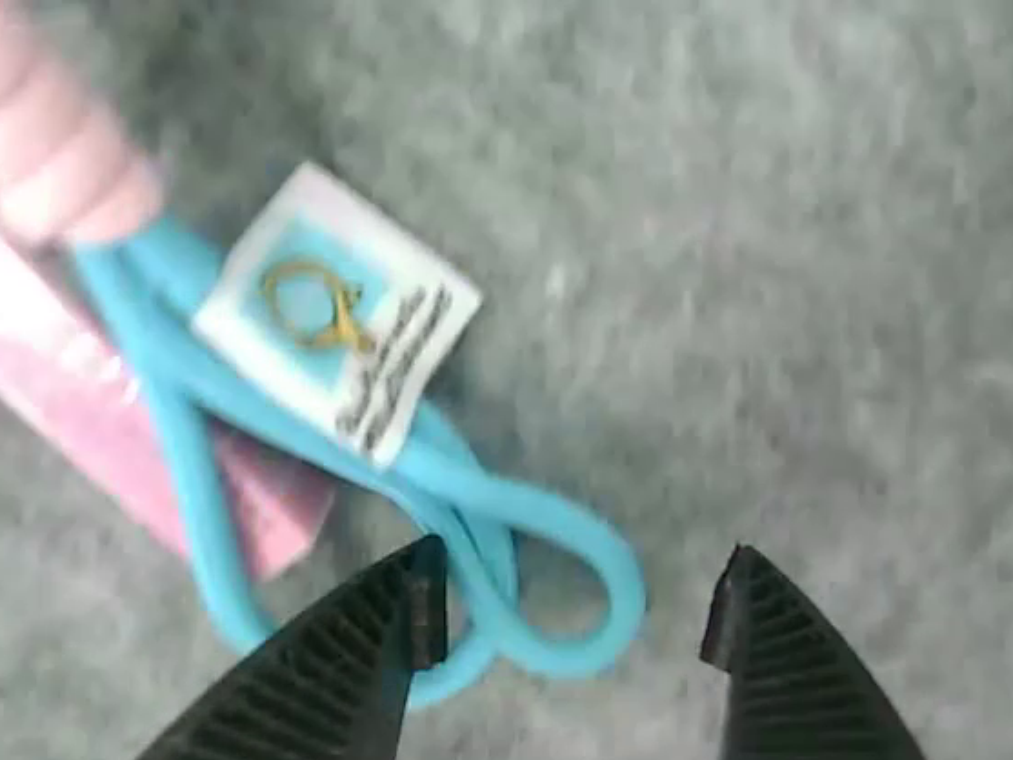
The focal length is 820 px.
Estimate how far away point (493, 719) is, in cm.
14.2
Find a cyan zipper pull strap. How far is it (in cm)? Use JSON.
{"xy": [148, 282], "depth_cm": 10.1}
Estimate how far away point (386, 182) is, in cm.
11.3
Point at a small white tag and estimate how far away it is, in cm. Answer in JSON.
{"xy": [335, 310], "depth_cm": 10.9}
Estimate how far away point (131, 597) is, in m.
0.132
